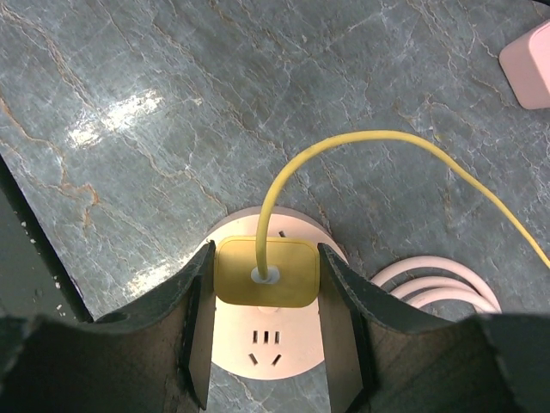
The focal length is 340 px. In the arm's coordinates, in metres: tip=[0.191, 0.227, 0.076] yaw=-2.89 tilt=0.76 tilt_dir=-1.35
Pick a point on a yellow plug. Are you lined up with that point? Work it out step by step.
Yellow plug: at (267, 274)
Spot straight below the gripper: (269, 254)
Gap right in the image ≈ -0.001 m
Gap up in the image ≈ -0.003 m
Image right, in the arm's axes = (cos(yaw), sin(yaw)) = (cos(-2.89), sin(-2.89)) = (-0.969, -0.249)
Image up, in the arm's axes = (-sin(yaw), cos(yaw)) = (0.249, -0.969)
Move = gap right * image right + gap up * image up = -0.001 * (-0.969, -0.249) + (-0.003) * (0.249, -0.969) = (0.000, 0.003) m
Goal = tip + move = (0.191, 0.227) + (0.000, 0.003) = (0.191, 0.230) m
Distance to move = sqrt(0.000^2 + 0.003^2) = 0.003 m
Lined up (within 0.02 m)? 0.003 < 0.02, so yes
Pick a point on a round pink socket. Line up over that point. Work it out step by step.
Round pink socket: at (268, 348)
Spot straight below the gripper: (269, 254)
Gap right in the image ≈ -0.001 m
Gap up in the image ≈ -0.063 m
Image right, in the arm's axes = (cos(yaw), sin(yaw)) = (cos(-2.89), sin(-2.89)) = (-0.969, -0.249)
Image up, in the arm's axes = (-sin(yaw), cos(yaw)) = (0.249, -0.969)
Move = gap right * image right + gap up * image up = -0.001 * (-0.969, -0.249) + (-0.063) * (0.249, -0.969) = (-0.015, 0.061) m
Goal = tip + move = (0.191, 0.227) + (-0.015, 0.061) = (0.176, 0.288) m
Distance to move = sqrt((-0.015)^2 + 0.061^2) = 0.063 m
Lined up already (within 0.02 m)? 0.063 >= 0.02, so no
